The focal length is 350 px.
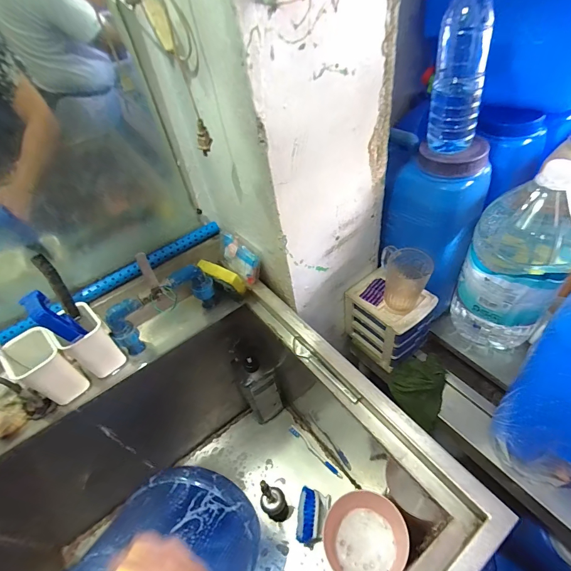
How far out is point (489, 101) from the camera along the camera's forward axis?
2.379ft

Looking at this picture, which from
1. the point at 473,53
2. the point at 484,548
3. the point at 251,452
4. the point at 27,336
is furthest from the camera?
the point at 251,452

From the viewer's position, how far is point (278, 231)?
60.2 centimetres

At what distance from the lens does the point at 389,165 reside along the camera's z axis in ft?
2.792

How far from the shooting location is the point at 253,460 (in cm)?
92.2

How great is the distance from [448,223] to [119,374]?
0.703 m

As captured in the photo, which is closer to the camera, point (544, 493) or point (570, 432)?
point (570, 432)

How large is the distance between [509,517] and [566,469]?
28.0 centimetres

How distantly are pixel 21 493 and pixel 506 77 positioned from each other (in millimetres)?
1265

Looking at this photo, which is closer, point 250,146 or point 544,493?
point 250,146

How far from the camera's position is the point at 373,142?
2.032 ft

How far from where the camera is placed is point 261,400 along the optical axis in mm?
893

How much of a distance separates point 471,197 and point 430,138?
0.137 metres

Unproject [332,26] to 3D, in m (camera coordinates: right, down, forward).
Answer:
(0.062, -0.324, 0.462)

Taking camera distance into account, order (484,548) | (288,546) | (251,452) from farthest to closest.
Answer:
(251,452) → (288,546) → (484,548)

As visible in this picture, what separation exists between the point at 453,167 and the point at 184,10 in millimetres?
491

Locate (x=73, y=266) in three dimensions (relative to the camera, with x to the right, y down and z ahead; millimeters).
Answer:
(-404, -33, 711)

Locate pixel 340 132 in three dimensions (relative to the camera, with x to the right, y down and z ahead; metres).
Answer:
(0.088, -0.236, 0.561)

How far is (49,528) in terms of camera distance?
2.491 ft

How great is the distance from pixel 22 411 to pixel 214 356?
1.128ft

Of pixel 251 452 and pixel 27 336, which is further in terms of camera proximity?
pixel 251 452

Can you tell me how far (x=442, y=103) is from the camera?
0.621m

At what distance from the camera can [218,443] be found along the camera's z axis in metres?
0.950
